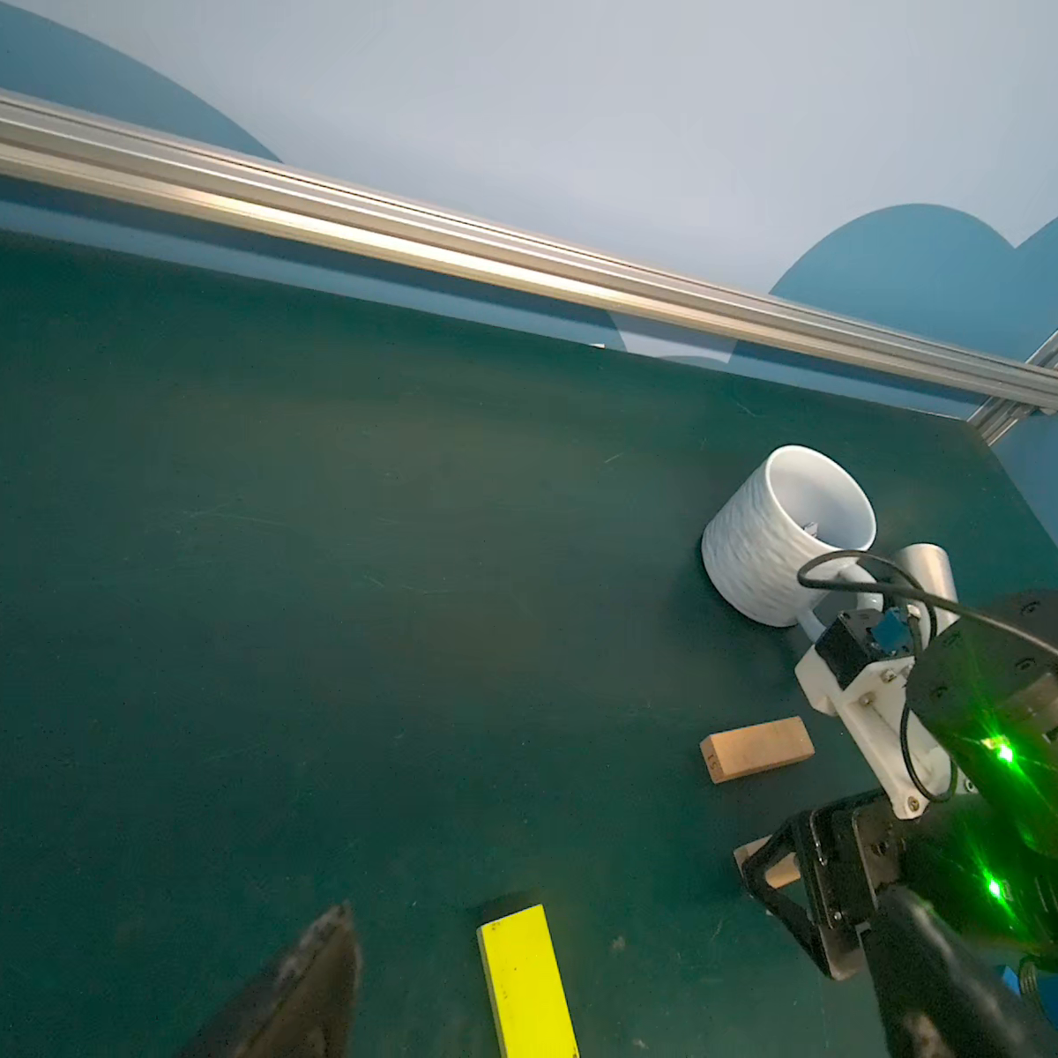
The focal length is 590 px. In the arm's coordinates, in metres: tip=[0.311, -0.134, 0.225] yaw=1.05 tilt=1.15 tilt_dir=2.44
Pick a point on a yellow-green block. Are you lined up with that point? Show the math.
Yellow-green block: at (527, 997)
Spot straight below the gripper: (428, 1020)
Error right in the picture ≈ 0.038 m
Error up in the picture ≈ 0.007 m
Picture right, in the arm's axes = (cos(yaw), sin(yaw)) = (cos(1.05), sin(1.05)) = (0.498, 0.867)
Picture up, in the arm's axes = (-sin(yaw), cos(yaw)) = (-0.867, 0.498)
Move = error right × picture right + error up × picture up = 0.038 × (0.498, 0.867) + 0.007 × (-0.867, 0.498) = (0.013, 0.036) m
New position = tip + move = (0.311, -0.134) + (0.013, 0.036) = (0.324, -0.098) m
Length of the move = √(0.013² + 0.036²) = 0.038 m
Lined up (within 0.02 m)? 0.038 ≥ 0.02, so no
